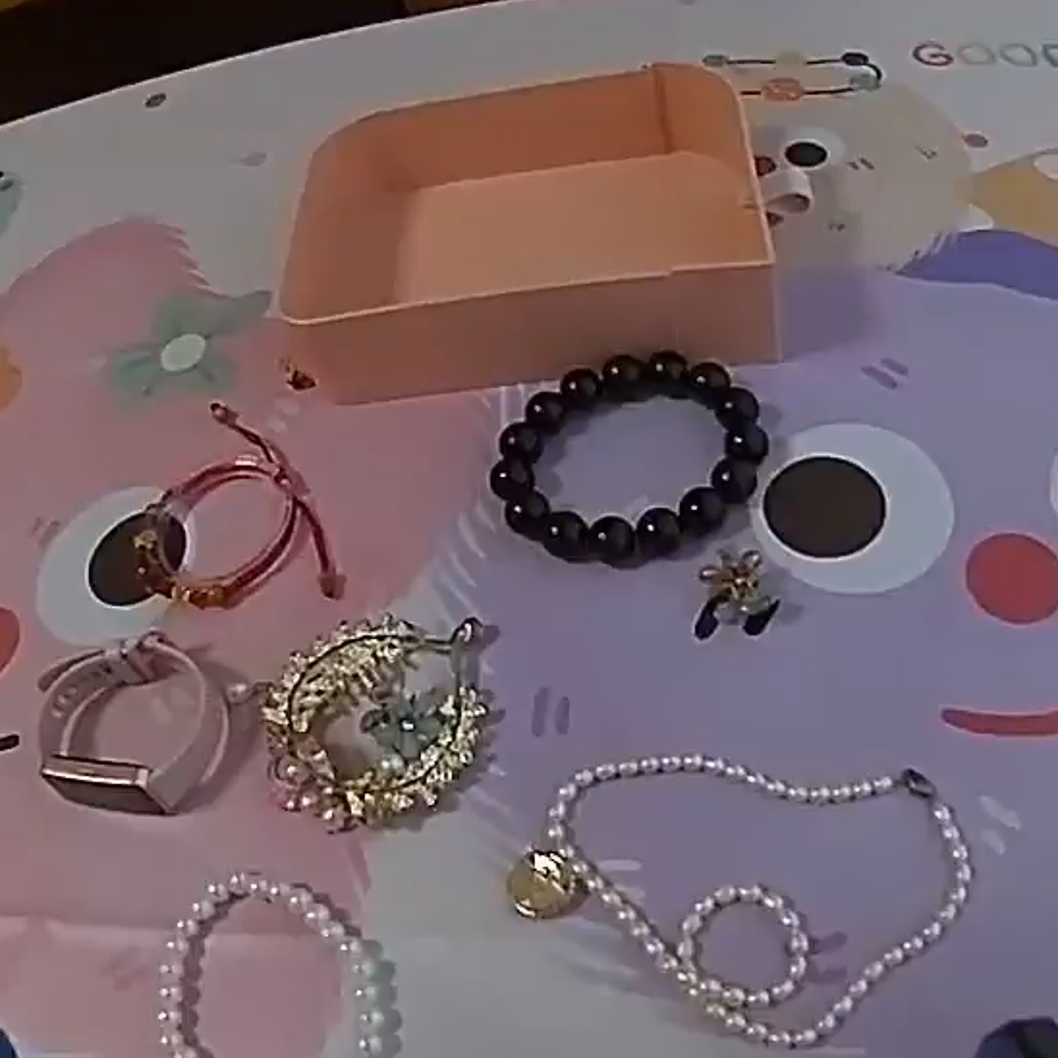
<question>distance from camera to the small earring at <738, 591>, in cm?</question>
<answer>35.6 cm</answer>
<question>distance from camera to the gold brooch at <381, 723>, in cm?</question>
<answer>36.4 cm</answer>
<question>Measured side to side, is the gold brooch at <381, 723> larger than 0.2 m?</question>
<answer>no</answer>
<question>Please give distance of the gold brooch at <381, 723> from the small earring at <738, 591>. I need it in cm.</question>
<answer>11.7 cm</answer>
